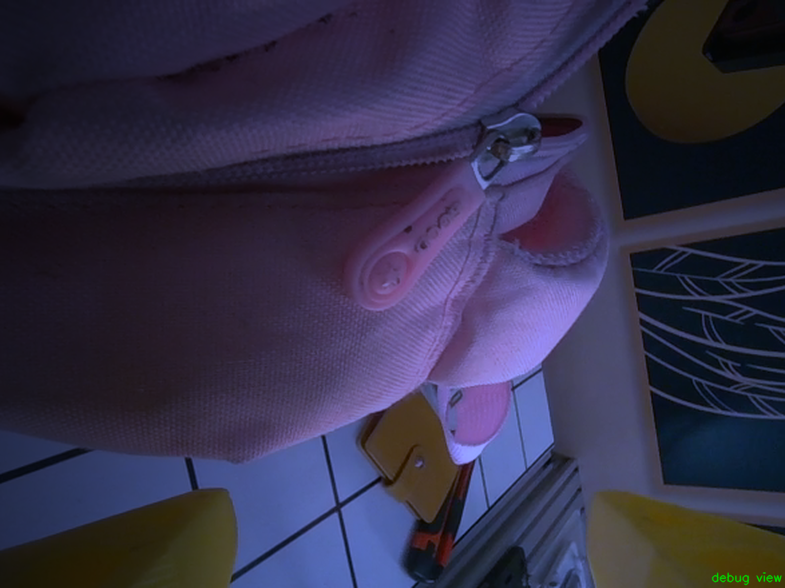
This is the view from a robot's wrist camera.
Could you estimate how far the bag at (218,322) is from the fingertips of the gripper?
It measures 1.9 in.

